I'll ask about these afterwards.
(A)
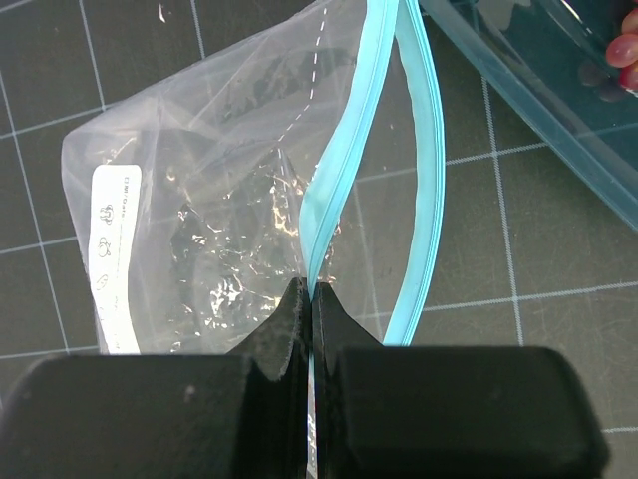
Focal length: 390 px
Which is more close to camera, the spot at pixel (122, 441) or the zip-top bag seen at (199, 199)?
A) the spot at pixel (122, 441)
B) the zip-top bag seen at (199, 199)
A
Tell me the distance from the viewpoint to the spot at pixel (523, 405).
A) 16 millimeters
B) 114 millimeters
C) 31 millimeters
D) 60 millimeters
C
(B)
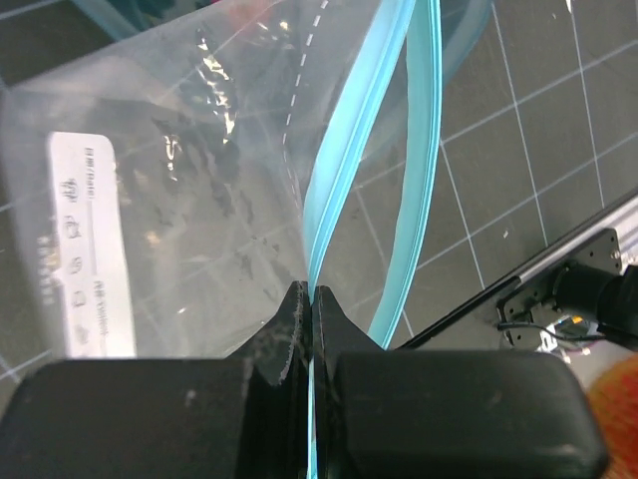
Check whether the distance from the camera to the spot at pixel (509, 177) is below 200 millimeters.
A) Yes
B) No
B
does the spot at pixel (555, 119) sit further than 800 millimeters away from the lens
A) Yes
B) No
B
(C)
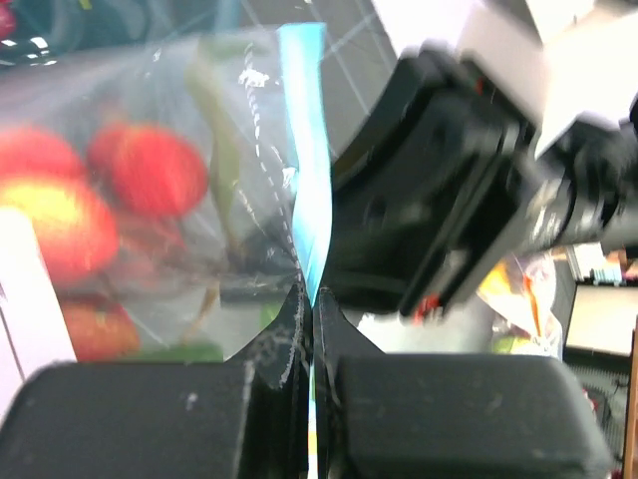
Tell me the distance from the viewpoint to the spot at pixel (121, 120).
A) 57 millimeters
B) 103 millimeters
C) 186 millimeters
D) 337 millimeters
C
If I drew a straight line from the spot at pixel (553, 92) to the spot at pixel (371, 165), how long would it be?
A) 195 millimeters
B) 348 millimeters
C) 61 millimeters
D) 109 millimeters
C
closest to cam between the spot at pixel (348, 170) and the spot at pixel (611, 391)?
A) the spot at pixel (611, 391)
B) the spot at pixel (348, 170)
B
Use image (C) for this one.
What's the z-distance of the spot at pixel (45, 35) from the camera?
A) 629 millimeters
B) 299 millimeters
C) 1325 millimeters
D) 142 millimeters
B
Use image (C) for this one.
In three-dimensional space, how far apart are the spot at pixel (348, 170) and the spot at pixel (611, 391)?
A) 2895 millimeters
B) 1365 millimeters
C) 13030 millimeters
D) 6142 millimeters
A
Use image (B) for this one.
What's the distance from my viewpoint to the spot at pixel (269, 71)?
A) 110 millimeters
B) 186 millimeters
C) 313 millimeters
C
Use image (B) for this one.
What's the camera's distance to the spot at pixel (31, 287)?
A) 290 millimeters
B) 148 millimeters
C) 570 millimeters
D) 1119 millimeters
A
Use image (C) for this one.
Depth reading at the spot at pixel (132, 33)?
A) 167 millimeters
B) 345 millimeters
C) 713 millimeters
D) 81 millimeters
B
